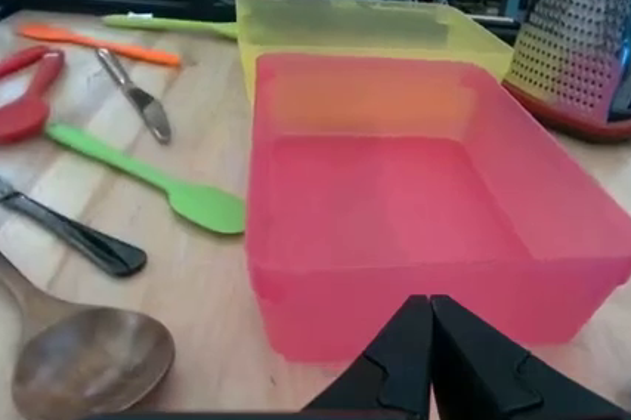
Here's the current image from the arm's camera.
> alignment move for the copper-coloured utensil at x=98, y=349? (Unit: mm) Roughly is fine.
left: 136 mm / down: 68 mm
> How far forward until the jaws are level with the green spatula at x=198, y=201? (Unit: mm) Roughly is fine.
about 213 mm
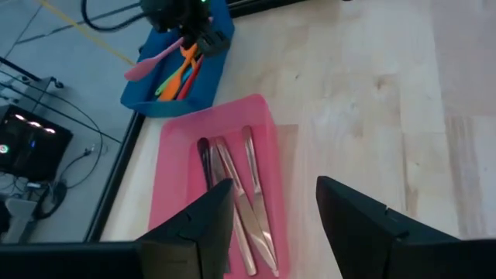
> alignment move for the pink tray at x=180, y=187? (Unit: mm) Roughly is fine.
left: 130 mm / down: 161 mm
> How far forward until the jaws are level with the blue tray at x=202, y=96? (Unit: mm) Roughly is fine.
about 356 mm
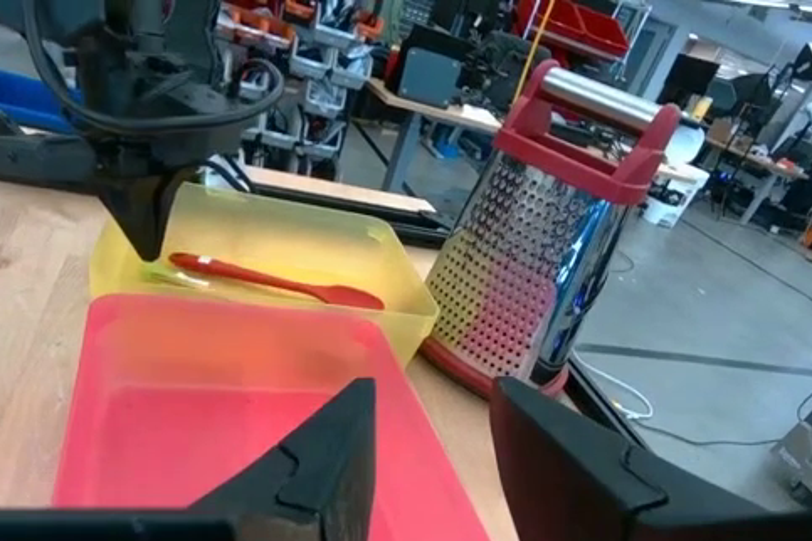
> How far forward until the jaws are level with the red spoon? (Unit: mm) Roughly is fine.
about 375 mm
